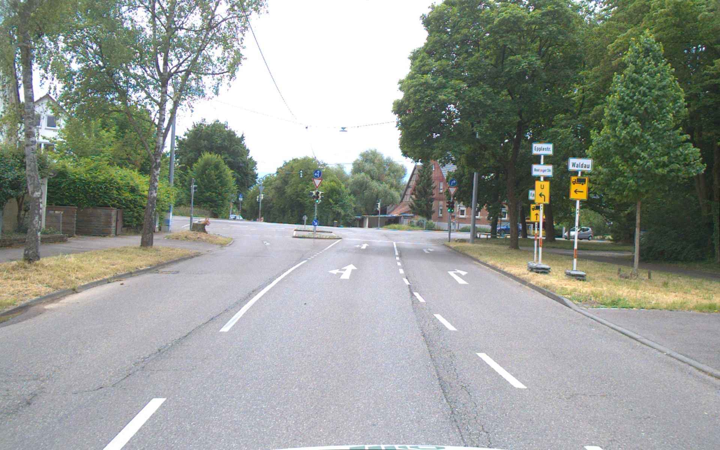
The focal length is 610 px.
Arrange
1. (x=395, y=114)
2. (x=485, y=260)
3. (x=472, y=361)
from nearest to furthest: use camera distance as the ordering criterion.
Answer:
(x=472, y=361), (x=485, y=260), (x=395, y=114)

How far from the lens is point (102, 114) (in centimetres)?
1957

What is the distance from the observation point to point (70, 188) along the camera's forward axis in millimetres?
26160

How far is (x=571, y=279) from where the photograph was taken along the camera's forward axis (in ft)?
49.8

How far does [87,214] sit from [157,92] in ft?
34.9

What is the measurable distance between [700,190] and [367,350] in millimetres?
25925

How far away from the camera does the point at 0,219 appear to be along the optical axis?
18.9 m

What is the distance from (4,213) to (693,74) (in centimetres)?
2547

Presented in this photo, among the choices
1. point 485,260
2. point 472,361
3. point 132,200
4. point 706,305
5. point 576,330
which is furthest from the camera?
point 132,200

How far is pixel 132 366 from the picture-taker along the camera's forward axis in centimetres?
619

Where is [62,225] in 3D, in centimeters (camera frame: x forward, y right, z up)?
(2440, -1224, -16)

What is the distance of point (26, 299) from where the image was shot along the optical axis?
32.7 ft

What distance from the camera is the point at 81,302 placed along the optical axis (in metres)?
10.5

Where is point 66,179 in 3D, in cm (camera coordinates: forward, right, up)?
(2628, -1301, 172)

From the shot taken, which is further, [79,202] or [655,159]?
[79,202]

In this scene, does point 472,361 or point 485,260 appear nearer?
point 472,361

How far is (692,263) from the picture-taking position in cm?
2643

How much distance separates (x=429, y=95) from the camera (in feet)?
95.1

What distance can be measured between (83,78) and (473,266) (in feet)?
45.6

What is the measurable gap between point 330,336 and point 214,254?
50.1 ft

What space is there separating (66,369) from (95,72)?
505 inches

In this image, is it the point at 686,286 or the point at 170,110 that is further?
the point at 170,110

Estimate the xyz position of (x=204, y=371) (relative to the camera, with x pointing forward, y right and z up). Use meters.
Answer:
(6.16, -1.65, -1.45)
